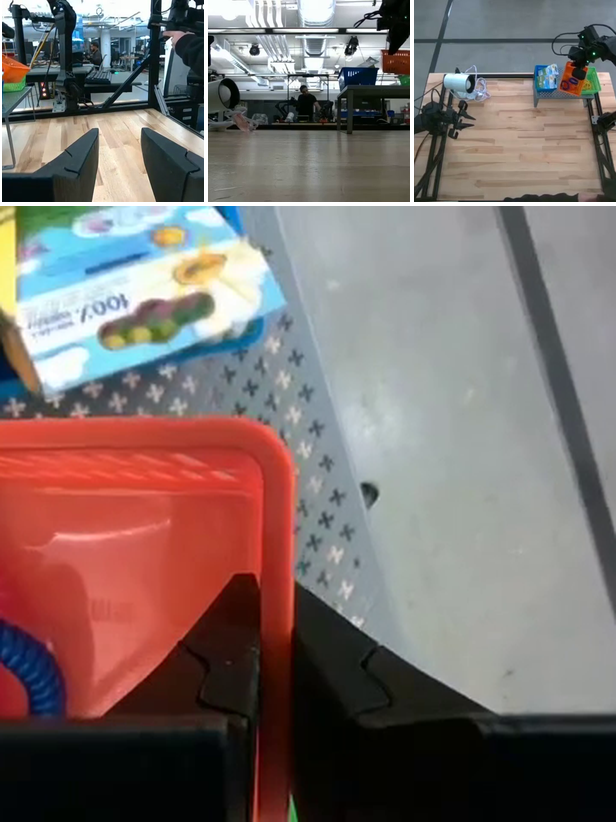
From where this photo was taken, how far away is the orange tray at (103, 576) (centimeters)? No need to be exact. Roughly 16 cm
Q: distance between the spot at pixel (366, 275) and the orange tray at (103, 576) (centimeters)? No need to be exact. Roughly 141 cm
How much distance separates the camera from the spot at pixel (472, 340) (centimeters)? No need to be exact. Roughly 154 cm
